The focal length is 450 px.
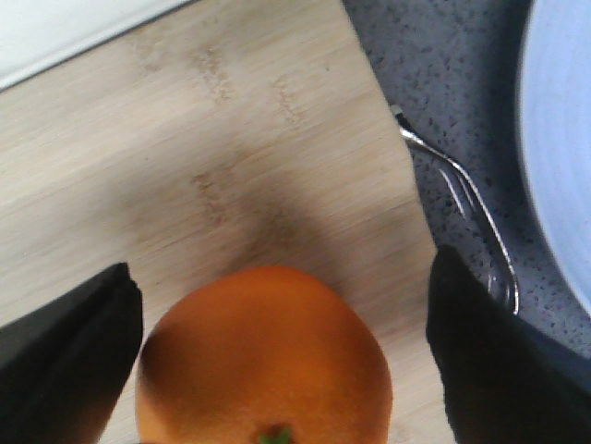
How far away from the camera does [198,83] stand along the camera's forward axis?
0.508 feet

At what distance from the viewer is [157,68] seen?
15.4cm

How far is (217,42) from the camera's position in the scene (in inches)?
6.06

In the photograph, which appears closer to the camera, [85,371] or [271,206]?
[85,371]

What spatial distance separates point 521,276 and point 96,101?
0.17m

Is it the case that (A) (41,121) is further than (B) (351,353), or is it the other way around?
(A) (41,121)

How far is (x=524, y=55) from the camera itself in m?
0.15

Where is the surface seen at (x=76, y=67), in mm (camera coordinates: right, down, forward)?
(-73, -45, 152)

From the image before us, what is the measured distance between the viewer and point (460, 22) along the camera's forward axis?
17.2cm

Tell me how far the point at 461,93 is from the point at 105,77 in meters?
0.13

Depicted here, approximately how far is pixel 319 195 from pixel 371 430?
7.9 cm

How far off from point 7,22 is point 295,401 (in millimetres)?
162

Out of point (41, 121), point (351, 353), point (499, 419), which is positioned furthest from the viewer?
point (41, 121)

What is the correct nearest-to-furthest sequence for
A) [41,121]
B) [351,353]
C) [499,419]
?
[499,419], [351,353], [41,121]

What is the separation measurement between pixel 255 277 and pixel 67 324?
0.05 m

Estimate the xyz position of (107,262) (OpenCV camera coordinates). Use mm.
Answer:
(-65, 21, 158)

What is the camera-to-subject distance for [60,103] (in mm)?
153

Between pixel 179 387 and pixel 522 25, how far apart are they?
0.17m

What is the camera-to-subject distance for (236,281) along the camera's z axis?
118 millimetres

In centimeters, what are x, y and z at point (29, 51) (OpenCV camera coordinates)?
(-9.1, -5.1, 15.6)

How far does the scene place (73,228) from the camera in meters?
0.16

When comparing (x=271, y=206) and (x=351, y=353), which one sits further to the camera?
(x=271, y=206)

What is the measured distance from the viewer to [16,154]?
15.4 cm
